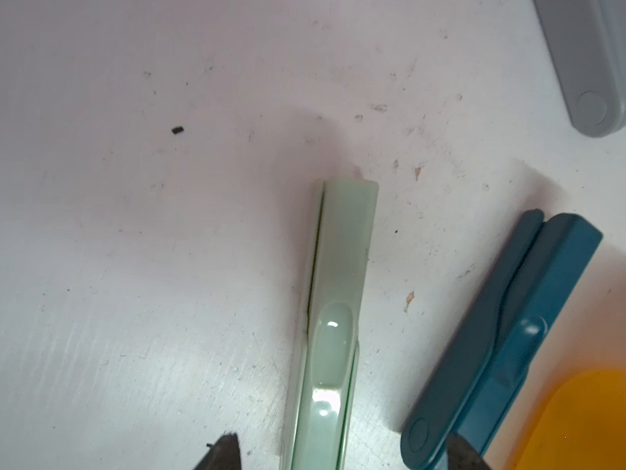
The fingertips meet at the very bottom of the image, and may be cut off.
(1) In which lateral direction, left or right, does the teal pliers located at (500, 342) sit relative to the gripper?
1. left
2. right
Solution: 2.
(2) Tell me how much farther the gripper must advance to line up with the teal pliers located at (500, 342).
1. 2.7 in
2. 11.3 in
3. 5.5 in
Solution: 1.
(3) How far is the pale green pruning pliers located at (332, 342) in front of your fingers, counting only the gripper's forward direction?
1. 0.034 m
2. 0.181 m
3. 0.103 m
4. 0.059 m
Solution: 4.
